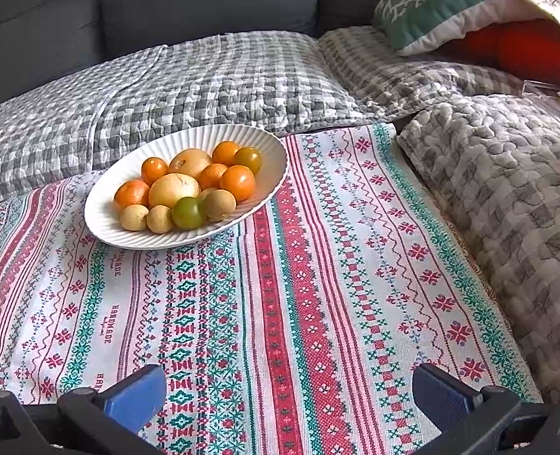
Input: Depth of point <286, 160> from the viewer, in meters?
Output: About 0.359 m
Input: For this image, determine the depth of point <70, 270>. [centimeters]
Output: About 34.3 cm
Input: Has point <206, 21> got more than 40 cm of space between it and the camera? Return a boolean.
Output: True
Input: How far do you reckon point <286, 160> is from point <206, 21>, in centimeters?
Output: About 65.7 cm
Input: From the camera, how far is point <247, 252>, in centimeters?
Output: About 31.6 cm
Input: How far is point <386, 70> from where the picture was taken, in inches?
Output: About 20.1 in
